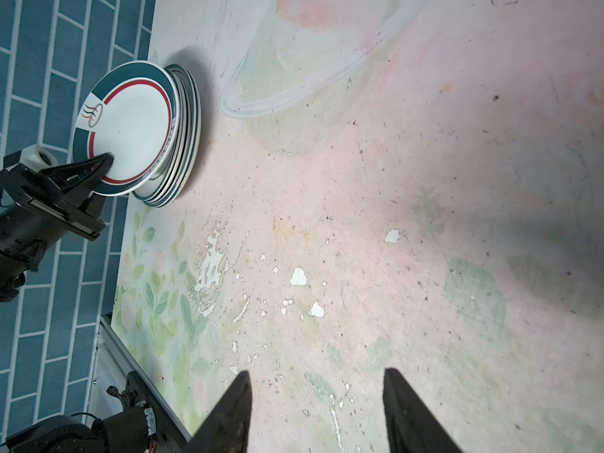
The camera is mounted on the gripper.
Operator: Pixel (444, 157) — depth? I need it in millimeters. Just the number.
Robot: 180
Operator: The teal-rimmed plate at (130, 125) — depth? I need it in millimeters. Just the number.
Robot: 388
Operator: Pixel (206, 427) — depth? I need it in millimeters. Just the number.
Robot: 68
